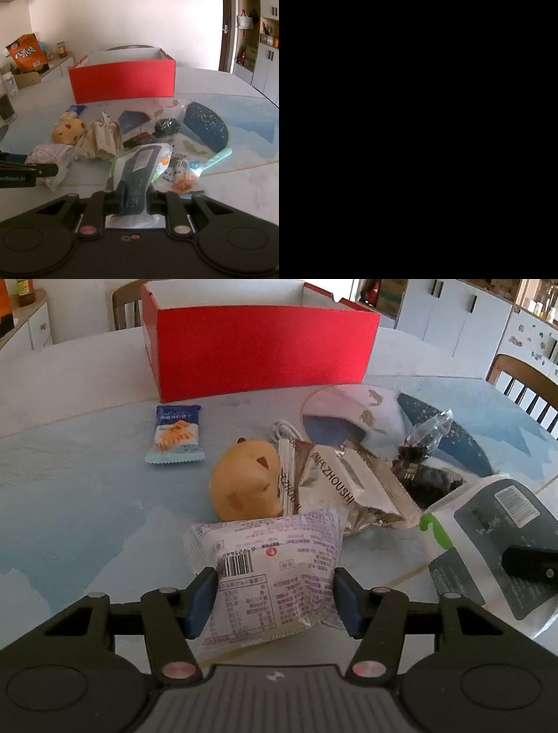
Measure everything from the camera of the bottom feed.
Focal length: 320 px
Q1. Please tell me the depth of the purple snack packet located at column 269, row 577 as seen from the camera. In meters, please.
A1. The purple snack packet located at column 269, row 577 sits about 0.135 meters away.

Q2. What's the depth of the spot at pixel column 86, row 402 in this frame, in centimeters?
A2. Maybe 31.9 centimeters.

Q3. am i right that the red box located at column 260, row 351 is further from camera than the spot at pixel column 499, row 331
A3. no

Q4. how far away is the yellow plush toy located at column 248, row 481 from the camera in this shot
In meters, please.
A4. The camera is 0.196 meters from the yellow plush toy located at column 248, row 481.

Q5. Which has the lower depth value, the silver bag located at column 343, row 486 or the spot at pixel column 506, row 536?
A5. I'd say the spot at pixel column 506, row 536.

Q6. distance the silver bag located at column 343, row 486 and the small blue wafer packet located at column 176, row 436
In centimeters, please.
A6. My estimate is 14.8 centimeters.

